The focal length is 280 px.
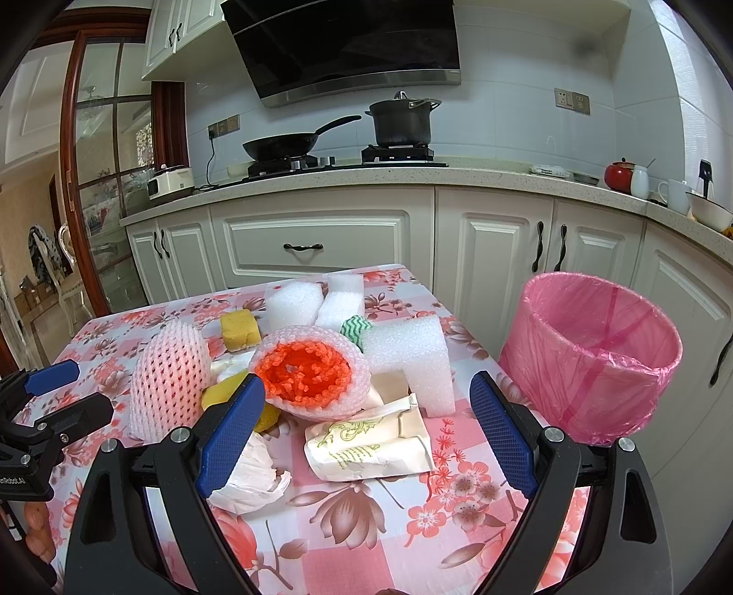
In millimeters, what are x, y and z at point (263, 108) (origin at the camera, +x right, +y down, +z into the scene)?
(-540, -1002, 1130)

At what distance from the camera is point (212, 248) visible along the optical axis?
0.904 m

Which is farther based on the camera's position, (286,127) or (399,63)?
(286,127)

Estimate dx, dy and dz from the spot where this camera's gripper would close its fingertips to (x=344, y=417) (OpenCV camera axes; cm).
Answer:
(-1.7, 4.2, 5.3)

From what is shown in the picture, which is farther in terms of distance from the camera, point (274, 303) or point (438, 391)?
point (274, 303)

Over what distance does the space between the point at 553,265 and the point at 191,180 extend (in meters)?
1.700

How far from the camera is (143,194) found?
1.306 m

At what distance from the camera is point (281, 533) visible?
0.477 feet

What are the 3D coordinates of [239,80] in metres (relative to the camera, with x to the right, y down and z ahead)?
(-0.714, -1.230, 1.075)

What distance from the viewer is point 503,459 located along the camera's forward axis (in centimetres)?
7.5

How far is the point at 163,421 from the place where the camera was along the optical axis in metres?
0.172

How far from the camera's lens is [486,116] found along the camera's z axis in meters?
0.910

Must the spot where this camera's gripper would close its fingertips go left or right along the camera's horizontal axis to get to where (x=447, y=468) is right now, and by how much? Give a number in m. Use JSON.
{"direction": "right", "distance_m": 0.063}

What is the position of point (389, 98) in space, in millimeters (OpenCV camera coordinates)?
(89, -880, 983)

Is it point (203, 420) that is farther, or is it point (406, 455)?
point (406, 455)

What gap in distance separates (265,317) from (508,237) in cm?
56.3

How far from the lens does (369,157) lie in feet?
2.644

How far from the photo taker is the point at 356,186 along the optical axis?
2.163 ft

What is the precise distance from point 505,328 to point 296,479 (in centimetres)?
69.9

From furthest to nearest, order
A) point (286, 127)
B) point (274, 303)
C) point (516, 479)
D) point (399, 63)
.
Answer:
point (286, 127) > point (399, 63) > point (274, 303) > point (516, 479)

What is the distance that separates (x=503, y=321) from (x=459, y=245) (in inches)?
9.86

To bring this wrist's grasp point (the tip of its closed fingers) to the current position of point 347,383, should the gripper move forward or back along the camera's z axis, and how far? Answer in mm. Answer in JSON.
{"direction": "forward", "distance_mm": 33}

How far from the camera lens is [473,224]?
24.65 inches

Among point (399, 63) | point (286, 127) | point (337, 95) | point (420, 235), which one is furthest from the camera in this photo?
point (286, 127)

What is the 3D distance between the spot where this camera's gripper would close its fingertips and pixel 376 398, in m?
0.111

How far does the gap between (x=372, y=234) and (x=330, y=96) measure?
0.853 m

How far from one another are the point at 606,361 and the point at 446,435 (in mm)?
157
